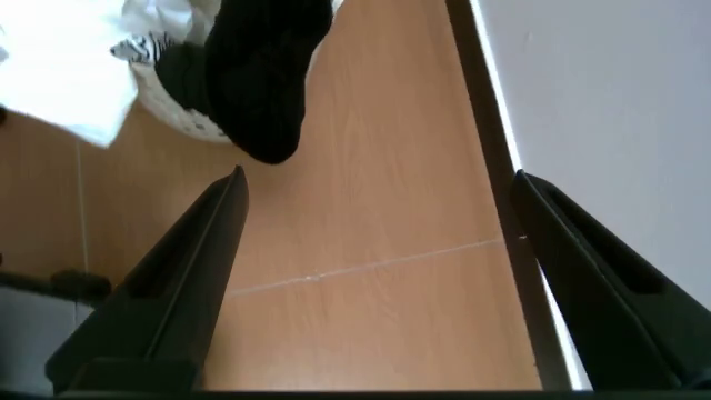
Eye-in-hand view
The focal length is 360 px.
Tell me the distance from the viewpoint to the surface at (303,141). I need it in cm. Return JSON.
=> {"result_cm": 74.2}
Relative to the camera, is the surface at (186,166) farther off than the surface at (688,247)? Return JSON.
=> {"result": true}
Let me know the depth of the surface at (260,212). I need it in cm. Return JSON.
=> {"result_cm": 70.2}
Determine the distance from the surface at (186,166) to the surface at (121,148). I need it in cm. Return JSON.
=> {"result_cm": 12.2}
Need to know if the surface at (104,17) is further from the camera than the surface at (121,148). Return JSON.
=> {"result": false}
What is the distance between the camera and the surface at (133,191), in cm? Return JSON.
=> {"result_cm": 66.8}
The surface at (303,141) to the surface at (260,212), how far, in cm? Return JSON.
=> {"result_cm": 16.9}
